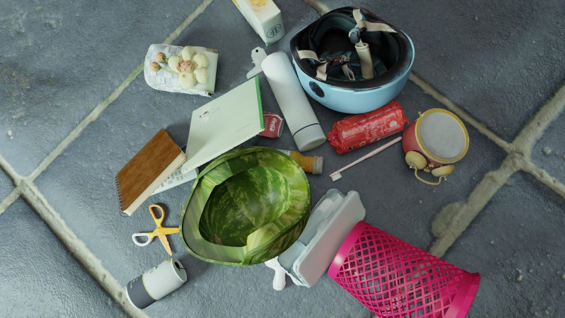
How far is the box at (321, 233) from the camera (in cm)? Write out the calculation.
Edge pixels: (358, 193), (274, 289)
Actual size parallel to the image plane ≈ 25.3 cm
Size in pixels = sqrt((358 - 274)^2 + (289 - 193)^2) = 128 px
Focal length ≈ 410 px
Distance = focal length * actual size / size in pixels = 410 * 25.3 / 128 = 81.0 cm
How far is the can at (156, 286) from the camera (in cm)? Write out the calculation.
Edge pixels: (128, 300), (183, 267)
Actual size parallel to the image plane ≈ 13.5 cm
Size in pixels = sqrt((183 - 128)^2 + (300 - 267)^2) = 64 px
Distance = focal length * actual size / size in pixels = 410 * 13.5 / 64 = 86.5 cm
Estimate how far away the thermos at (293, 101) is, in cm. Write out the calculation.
Edge pixels: (270, 54), (314, 148)
Actual size parallel to the image plane ≈ 23.4 cm
Size in pixels = sqrt((314 - 270)^2 + (148 - 54)^2) = 104 px
Distance = focal length * actual size / size in pixels = 410 * 23.4 / 104 = 92.2 cm
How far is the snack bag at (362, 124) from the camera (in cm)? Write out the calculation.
Edge pixels: (328, 141), (404, 112)
Actual size parallel to the image plane ≈ 17.5 cm
Size in pixels = sqrt((404 - 328)^2 + (141 - 112)^2) = 81 px
Distance = focal length * actual size / size in pixels = 410 * 17.5 / 81 = 88.6 cm
